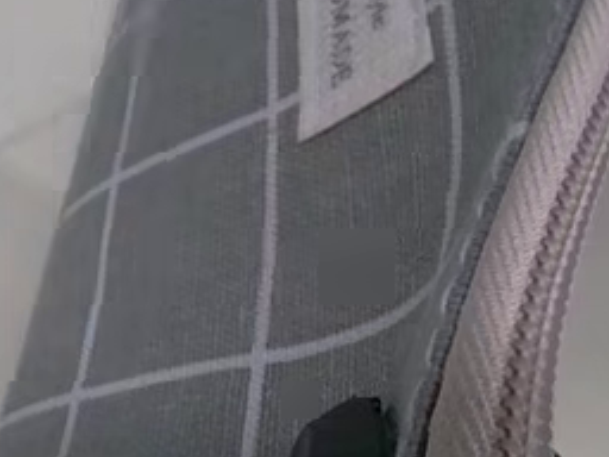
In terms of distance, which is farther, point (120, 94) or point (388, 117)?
point (120, 94)

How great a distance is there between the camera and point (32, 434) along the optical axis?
0.497 ft

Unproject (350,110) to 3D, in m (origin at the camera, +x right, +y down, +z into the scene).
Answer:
(0.006, -0.016, 0.130)

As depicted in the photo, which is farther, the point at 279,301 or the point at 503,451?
the point at 279,301

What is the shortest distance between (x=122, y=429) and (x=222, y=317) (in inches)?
0.85

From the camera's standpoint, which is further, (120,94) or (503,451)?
(120,94)

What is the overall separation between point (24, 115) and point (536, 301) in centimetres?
24.8

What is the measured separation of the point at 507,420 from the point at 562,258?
14mm

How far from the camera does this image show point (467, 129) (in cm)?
10.9

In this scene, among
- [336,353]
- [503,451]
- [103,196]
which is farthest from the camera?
[103,196]

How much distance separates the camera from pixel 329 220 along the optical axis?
0.402 ft

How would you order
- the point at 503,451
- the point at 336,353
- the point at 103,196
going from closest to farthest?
the point at 503,451 → the point at 336,353 → the point at 103,196

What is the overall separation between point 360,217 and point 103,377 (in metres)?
0.050

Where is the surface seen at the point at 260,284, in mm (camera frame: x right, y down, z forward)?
(-6, 8, 125)

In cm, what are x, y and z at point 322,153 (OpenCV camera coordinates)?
(0.2, -1.0, 13.0)

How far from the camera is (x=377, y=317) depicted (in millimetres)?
107

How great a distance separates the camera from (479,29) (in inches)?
4.48

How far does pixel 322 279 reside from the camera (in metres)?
0.117

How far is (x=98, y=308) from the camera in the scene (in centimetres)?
15.5

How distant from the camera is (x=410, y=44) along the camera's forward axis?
12.6cm

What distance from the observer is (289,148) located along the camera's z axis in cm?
13.7

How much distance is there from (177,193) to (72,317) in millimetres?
30

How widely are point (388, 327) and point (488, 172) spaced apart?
0.090 feet
